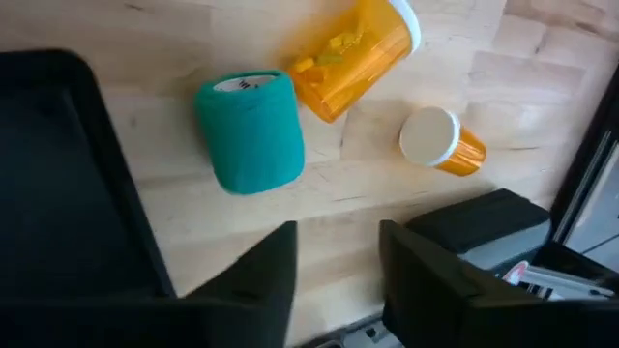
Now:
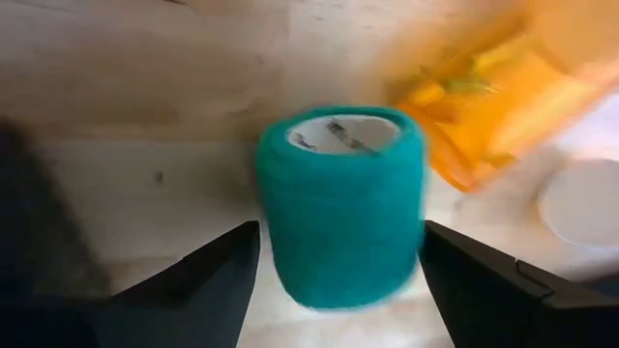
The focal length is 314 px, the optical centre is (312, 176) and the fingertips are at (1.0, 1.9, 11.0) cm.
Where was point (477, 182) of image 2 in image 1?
[333, 111]
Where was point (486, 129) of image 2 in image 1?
[335, 81]
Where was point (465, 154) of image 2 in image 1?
[326, 98]
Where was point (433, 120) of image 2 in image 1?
[308, 81]
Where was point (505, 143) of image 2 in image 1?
[345, 88]
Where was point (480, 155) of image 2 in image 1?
[332, 95]
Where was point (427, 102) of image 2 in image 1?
[303, 69]
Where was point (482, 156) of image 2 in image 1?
[333, 95]
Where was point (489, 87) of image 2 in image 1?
[337, 57]
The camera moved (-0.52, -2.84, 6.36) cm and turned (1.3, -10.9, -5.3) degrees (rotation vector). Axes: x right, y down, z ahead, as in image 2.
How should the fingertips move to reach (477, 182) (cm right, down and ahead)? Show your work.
Same point in image 1: (333, 111)
Lens distortion: small
Without the rotation = (333, 111) rotated by (-1.3, 10.9, 5.3) degrees = (400, 121)
Disparity in x = 400 - 477 = -77 px
Pixels from centre = 400 - 312 = 88 px
Depth = (focal length × move right - pixels from centre × move ahead) / disparity = (314 × (-0.52) - 88 × 6.36) / (-77) = (-163.28 - 559.68) / (-77) = -722.96 / (-77) = 9.4 cm
Right of the camera = (x - centre x) × depth / focal length = (477 - 312) × 9.4 / 314 = 4.9 cm
Down from the camera = (y - centre y) × depth / focal length = (182 - 176) × 9.4 / 314 = 0.2 cm
Offset = (right, down, depth) - fingertips = (4.9, 0.2, 9.4) - (1.0, 1.9, 11.0) = (3.9, -1.7, -1.6) cm
Is that point where the fingertips would close? no
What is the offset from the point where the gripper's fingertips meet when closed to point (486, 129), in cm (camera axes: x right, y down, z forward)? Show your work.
Same point in image 1: (335, 81)
Lens distortion: small
Without the rotation = (335, 81) rotated by (-1.3, 10.9, 5.3) degrees = (405, 91)
Disparity in x = 405 - 486 = -81 px
Pixels from centre = 405 - 312 = 93 px
Depth = (focal length × move right - pixels from centre × move ahead) / disparity = (314 × (-0.52) - 93 × 6.36) / (-81) = (-163.28 - 591.48) / (-81) = -754.76 / (-81) = 9.3 cm
Right of the camera = (x - centre x) × depth / focal length = (486 - 312) × 9.3 / 314 = 5.2 cm
Down from the camera = (y - centre y) × depth / focal length = (129 - 176) × 9.3 / 314 = -1.4 cm
Offset = (right, down, depth) - fingertips = (5.2, -1.4, 9.3) - (1.0, 1.9, 11.0) = (4.2, -3.3, -1.7) cm
Is that point where the fingertips would close? no
